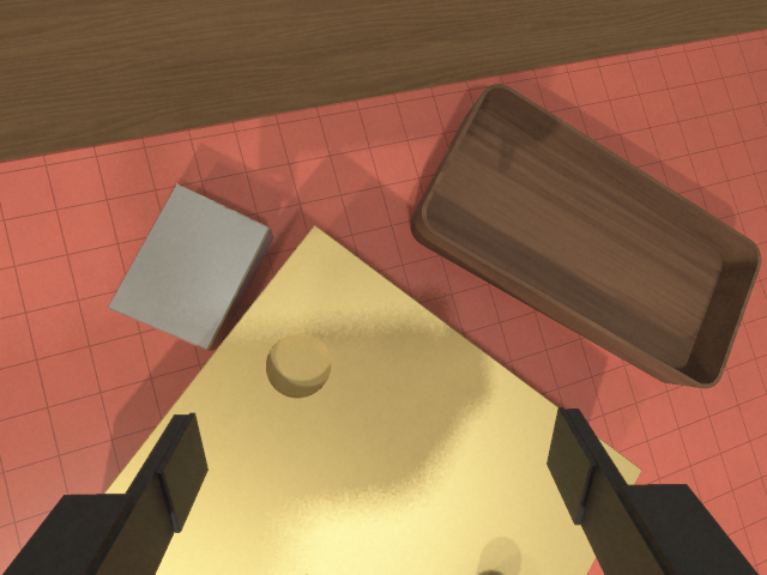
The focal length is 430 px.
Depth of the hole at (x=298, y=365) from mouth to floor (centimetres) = 0.5
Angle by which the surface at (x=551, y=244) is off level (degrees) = 0
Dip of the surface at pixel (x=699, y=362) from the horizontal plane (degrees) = 90
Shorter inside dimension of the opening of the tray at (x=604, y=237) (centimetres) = 8.5
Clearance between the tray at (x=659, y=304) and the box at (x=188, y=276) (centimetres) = 7.0
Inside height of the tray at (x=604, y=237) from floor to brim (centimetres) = 2.1
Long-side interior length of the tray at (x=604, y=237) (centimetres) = 17.7
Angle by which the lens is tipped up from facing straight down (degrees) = 12
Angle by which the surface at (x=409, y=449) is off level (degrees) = 0
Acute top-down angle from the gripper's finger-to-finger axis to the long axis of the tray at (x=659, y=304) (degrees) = 28
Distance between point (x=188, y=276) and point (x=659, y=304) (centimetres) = 25.1
